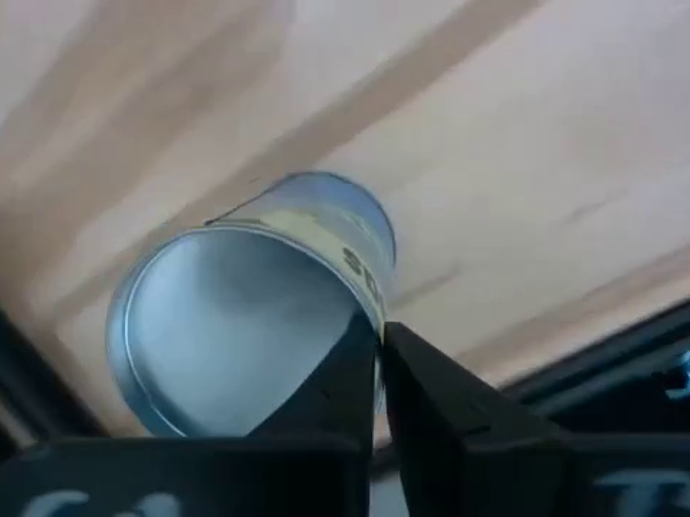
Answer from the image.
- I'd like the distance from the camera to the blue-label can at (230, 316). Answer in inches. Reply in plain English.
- Somewhere near 4.8 inches.
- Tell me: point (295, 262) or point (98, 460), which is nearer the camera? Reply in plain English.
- Pretty sure it's point (98, 460).
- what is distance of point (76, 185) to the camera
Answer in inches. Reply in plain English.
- Point (76, 185) sits about 8.1 inches away.
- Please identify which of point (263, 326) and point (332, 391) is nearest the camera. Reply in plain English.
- point (332, 391)
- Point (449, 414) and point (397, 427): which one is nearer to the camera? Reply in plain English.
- Point (449, 414) is closest.
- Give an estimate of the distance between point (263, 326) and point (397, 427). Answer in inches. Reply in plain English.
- Looks like 1.9 inches.
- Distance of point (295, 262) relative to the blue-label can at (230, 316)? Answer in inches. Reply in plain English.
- Roughly 0.9 inches.
